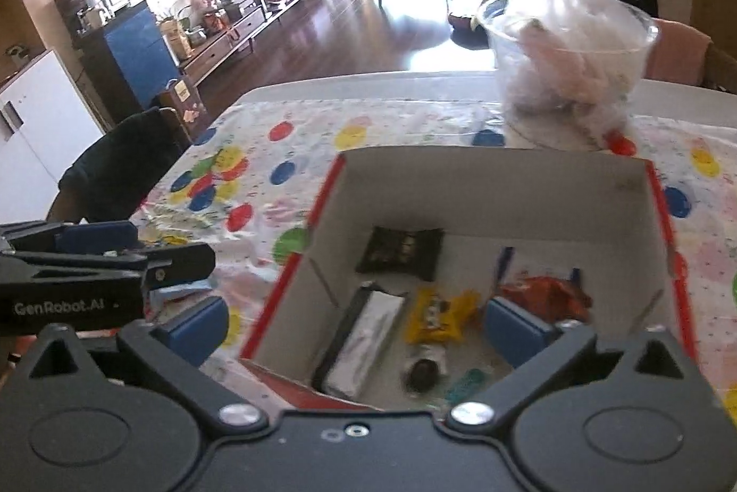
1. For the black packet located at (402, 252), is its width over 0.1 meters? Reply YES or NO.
NO
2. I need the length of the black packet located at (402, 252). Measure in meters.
I'd say 0.073 meters.
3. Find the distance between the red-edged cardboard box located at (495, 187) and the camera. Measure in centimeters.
It's roughly 33.3 centimeters from the lens.
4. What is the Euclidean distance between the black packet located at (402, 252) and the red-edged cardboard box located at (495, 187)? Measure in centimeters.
Best guess: 10.2 centimeters.
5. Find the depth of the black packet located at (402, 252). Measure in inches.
Maybe 14.0 inches.
